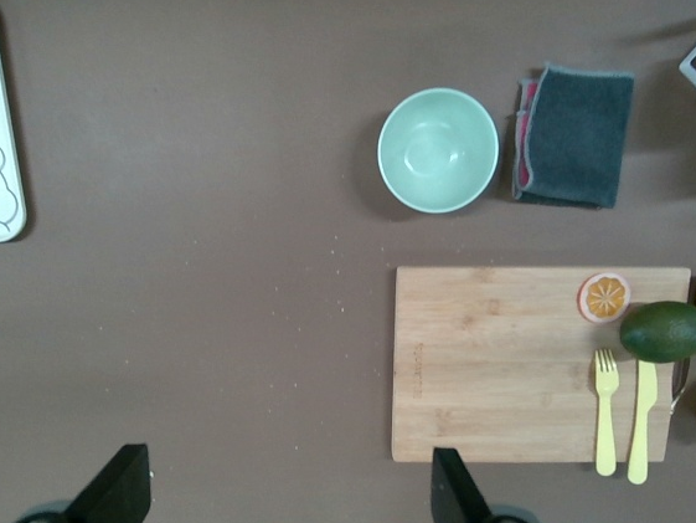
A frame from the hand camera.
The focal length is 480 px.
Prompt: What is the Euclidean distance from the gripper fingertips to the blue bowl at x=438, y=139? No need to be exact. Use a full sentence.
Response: The blue bowl at x=438, y=139 sits 43 cm from the gripper's fingertips.

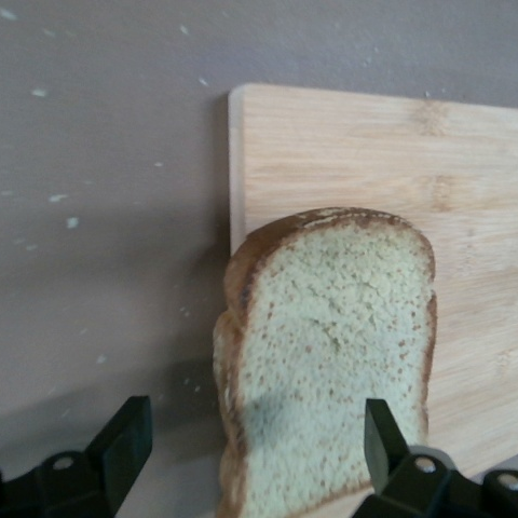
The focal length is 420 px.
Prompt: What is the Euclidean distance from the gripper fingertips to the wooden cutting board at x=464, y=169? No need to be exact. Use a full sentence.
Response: The wooden cutting board at x=464, y=169 sits 16 cm from the gripper's fingertips.

